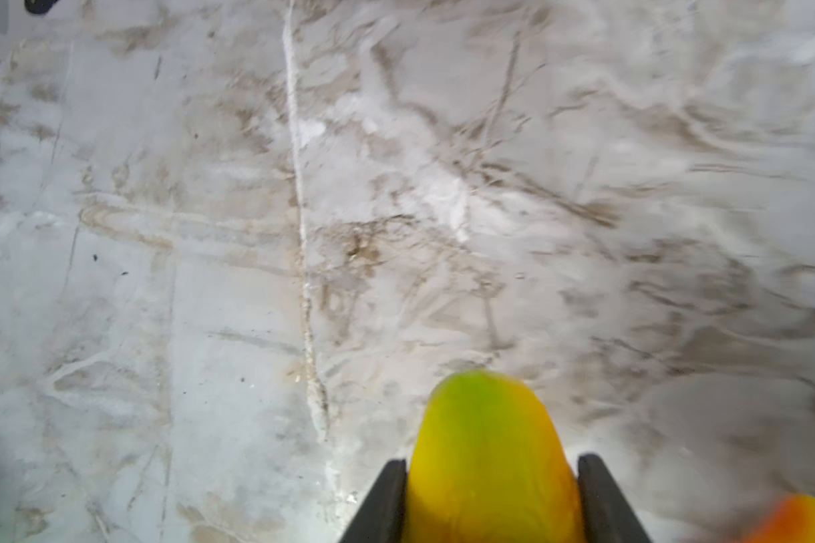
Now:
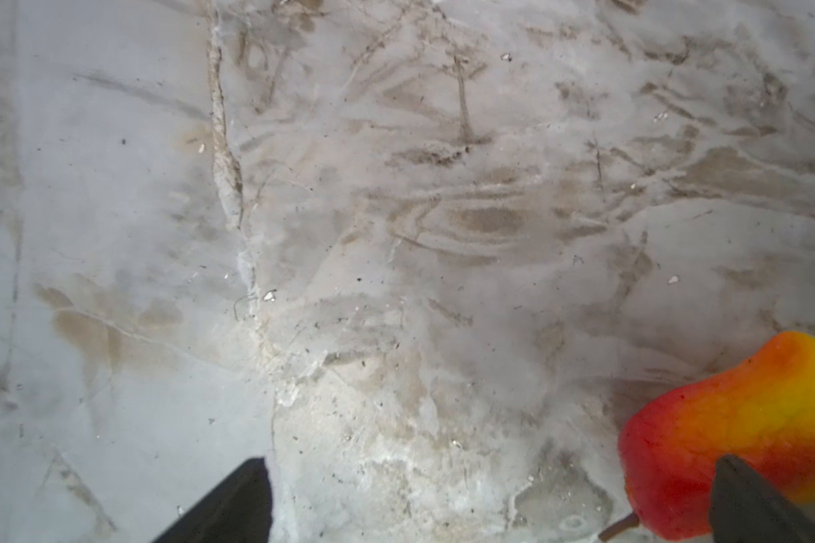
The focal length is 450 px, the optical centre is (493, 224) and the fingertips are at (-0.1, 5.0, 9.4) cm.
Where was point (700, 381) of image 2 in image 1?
out of view
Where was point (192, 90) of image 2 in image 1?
[290, 333]
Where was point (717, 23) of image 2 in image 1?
[682, 226]
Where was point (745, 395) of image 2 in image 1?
out of view
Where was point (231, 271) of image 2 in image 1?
[321, 479]
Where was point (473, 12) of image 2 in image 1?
[490, 245]
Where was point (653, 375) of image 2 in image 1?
out of view
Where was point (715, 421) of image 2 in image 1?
out of view
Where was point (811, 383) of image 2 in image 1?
out of view
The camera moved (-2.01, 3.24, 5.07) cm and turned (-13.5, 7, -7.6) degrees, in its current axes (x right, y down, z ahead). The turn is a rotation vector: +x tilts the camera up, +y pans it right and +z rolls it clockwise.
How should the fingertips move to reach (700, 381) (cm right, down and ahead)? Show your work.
Same point in image 1: out of view, so can't triangulate
Depth ≈ 15.3 cm
Right of the camera ≈ 7.1 cm
Down from the camera ≈ 5.0 cm
Offset = (right, down, depth) − fingertips = (7.1, 5.0, 15.3) − (-0.1, 5.0, 9.4) = (7.2, 0.0, 5.9) cm
Is that point where the fingertips would close? no
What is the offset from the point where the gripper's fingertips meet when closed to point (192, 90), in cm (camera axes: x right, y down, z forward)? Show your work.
Same point in image 1: (290, 333)
Lens distortion: small, but non-square pixels can throw off triangulation
Depth ≈ 17.9 cm
Right of the camera ≈ -12.0 cm
Down from the camera ≈ -5.0 cm
Offset = (right, down, depth) − fingertips = (-12.0, -5.0, 17.9) − (-0.1, 5.0, 9.4) = (-11.9, -10.0, 8.5) cm
Is that point where the fingertips would close? no
